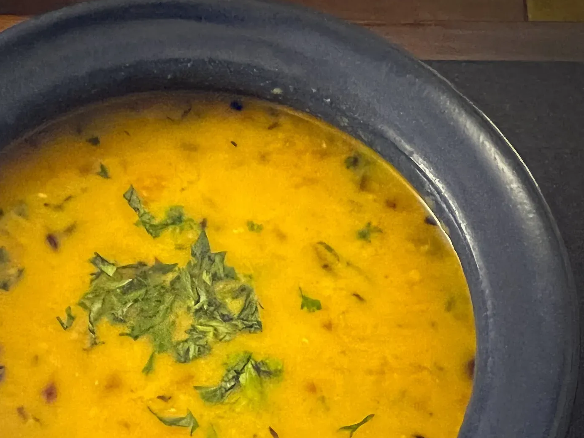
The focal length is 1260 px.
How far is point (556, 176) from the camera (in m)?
0.37
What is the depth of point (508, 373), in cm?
27.5
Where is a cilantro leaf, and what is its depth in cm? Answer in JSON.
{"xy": [240, 377], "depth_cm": 30.3}
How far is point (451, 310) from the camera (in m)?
0.31
